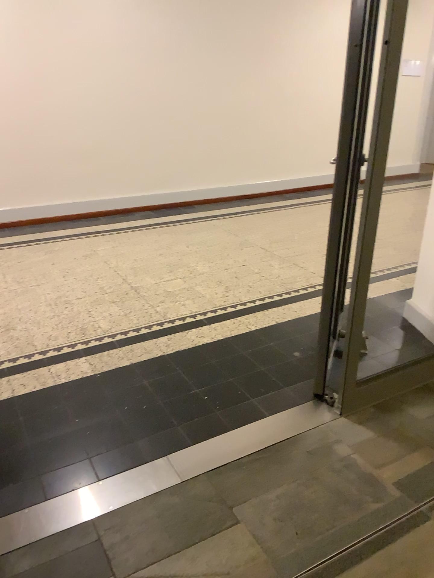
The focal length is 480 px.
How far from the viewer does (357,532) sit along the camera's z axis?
1.65 metres

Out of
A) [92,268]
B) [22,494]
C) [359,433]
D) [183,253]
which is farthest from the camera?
[183,253]

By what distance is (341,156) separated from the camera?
7.64 ft

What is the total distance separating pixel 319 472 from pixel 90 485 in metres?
0.89

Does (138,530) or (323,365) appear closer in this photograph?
(138,530)

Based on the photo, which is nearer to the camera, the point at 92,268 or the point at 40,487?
the point at 40,487

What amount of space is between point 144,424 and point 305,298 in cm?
173

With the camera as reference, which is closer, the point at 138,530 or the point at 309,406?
the point at 138,530

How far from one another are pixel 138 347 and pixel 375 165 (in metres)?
1.63

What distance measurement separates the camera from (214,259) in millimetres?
4191

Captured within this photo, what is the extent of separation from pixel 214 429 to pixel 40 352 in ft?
3.96

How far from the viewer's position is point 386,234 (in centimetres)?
434

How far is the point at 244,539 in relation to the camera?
63.8 inches

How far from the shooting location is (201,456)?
199 cm

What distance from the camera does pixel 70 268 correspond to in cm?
400

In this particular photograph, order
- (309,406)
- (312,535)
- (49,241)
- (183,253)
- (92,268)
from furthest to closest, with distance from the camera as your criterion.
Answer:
(49,241), (183,253), (92,268), (309,406), (312,535)

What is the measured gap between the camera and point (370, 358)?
262cm

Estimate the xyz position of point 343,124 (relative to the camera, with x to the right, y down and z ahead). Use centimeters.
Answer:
(61, -75, 228)

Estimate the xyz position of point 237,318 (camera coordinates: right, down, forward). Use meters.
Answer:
(0.14, 0.24, 3.19)

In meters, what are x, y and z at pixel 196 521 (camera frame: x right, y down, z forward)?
(-0.07, 0.84, 1.69)

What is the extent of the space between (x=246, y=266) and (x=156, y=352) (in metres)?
1.50

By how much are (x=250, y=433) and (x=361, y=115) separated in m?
1.54

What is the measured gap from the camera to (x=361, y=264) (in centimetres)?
212
